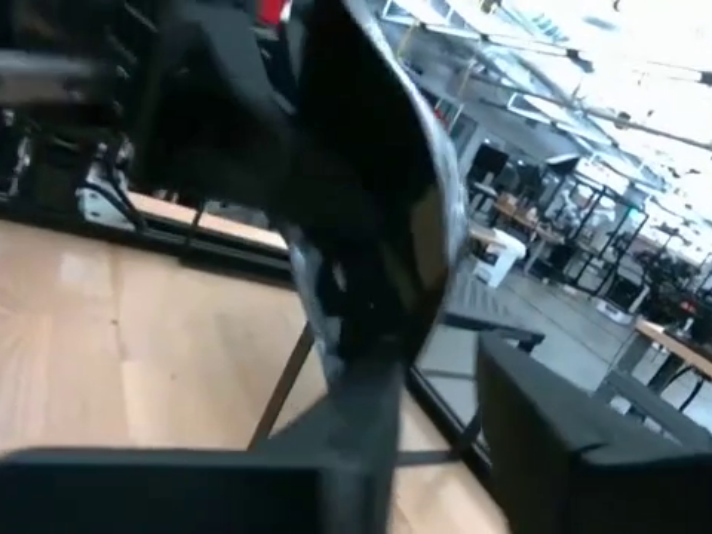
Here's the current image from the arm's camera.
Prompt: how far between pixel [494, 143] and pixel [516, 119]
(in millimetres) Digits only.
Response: 309

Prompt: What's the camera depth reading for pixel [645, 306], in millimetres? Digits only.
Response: 4324

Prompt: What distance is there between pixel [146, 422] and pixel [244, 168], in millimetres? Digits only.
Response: 257

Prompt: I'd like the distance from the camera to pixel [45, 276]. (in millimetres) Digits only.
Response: 441

